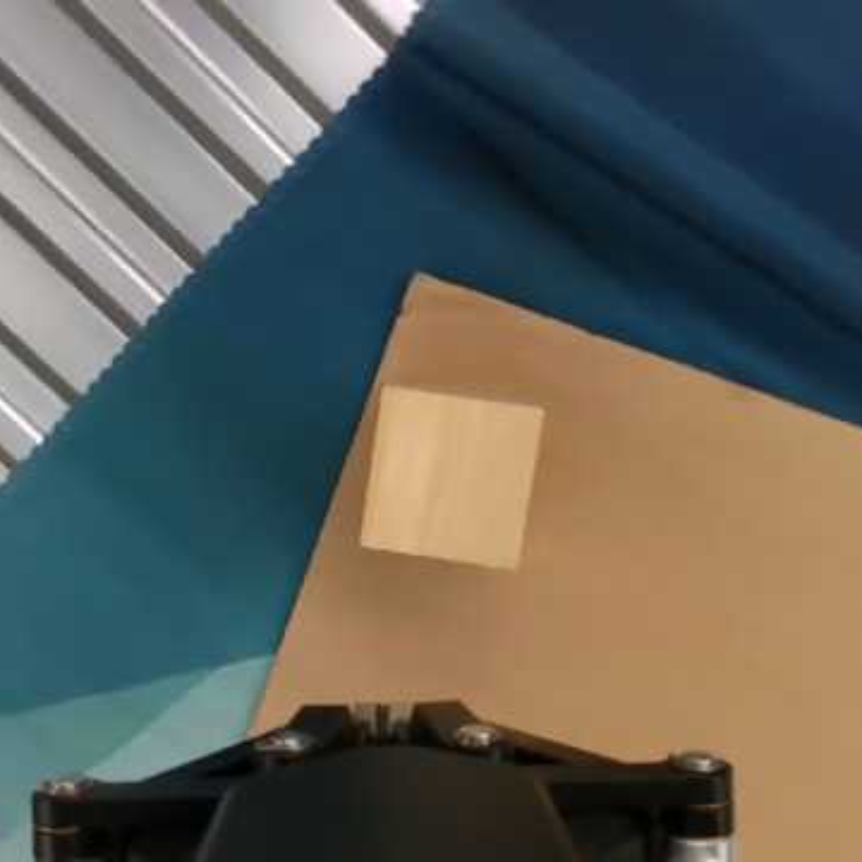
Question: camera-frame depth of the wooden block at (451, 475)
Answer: 39.5 centimeters

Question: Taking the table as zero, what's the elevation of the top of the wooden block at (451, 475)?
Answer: 6.6 centimeters

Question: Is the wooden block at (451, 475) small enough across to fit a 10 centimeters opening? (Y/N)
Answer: Y

